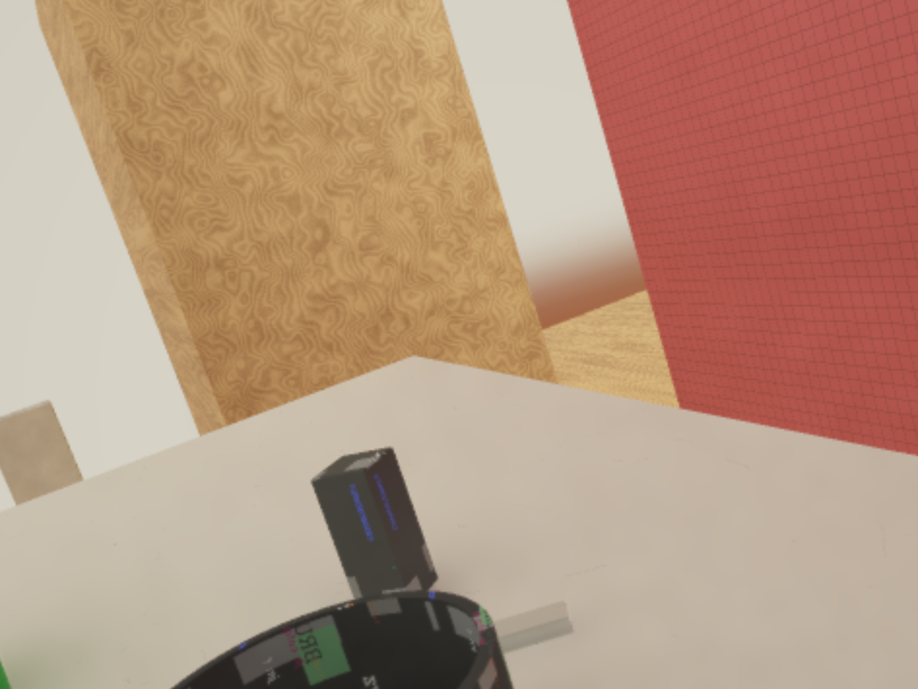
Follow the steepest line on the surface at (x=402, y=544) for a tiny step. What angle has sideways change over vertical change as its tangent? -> Approx. 0°.
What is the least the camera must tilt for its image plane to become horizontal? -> Approx. 81°.
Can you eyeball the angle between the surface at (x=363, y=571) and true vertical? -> Approx. 0°.
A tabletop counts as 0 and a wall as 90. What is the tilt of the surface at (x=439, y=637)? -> Approx. 89°.
